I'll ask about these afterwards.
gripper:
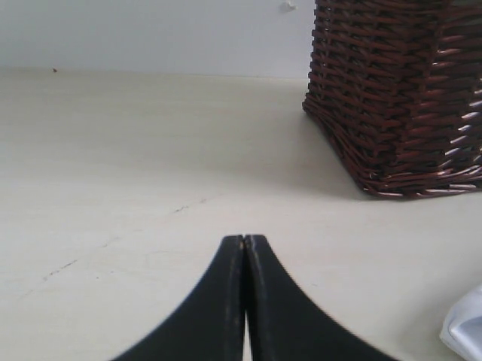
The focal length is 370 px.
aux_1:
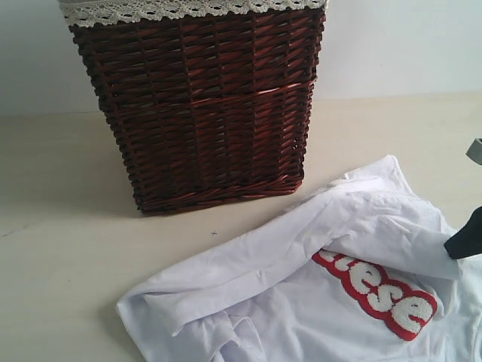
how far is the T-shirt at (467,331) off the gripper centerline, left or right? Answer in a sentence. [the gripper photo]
The horizontal offset in the image from the tool tip to the T-shirt at (467,331) is 175 millimeters right.
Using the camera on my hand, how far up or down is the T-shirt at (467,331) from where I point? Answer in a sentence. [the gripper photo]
In the wrist camera image, the vertical offset of the T-shirt at (467,331) from the gripper's pointing line is 151 millimeters down.
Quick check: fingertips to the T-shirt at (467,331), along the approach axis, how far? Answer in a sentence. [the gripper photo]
Measured along the approach axis, the fingertips are short of the T-shirt at (467,331) by 125 millimeters.
